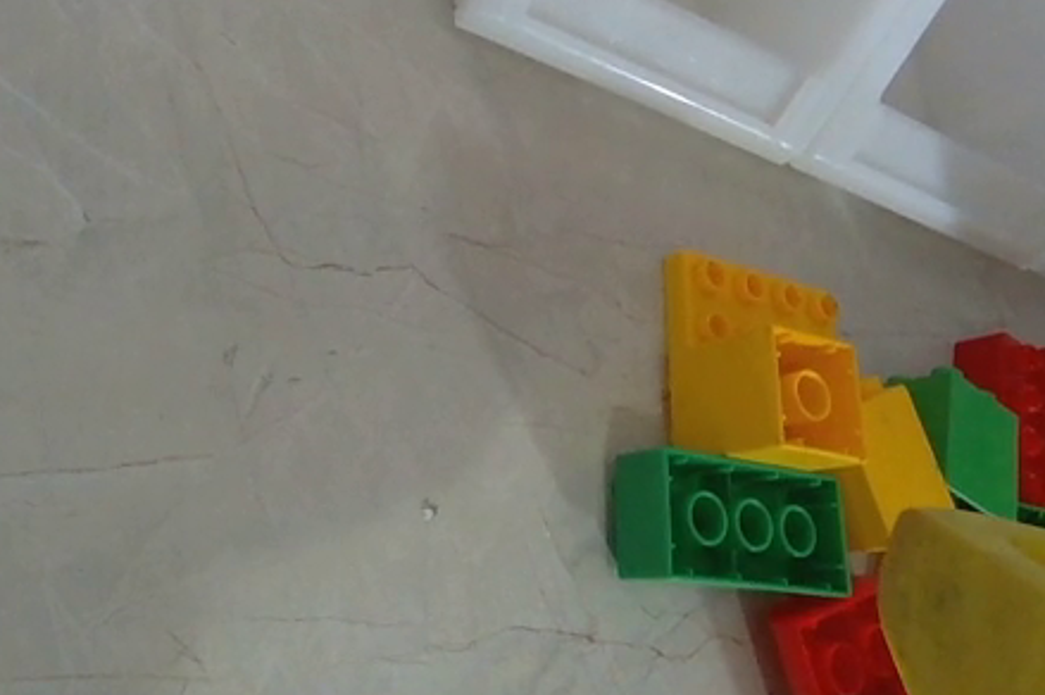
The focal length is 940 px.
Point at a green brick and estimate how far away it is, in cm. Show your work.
Position in the image: (698, 517)
Edges: (726, 584), (737, 463)
Size in pixels = √((737 − 726)² + (584 − 463)²) = 121 px
Real size ≈ 3.1 cm
Distance from the camera = focal length × real size ÷ size in pixels = 940 × 3.1 ÷ 121 = 24.1 cm
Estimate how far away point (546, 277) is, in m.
0.265
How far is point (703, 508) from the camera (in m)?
0.241
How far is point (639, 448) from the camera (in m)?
0.260
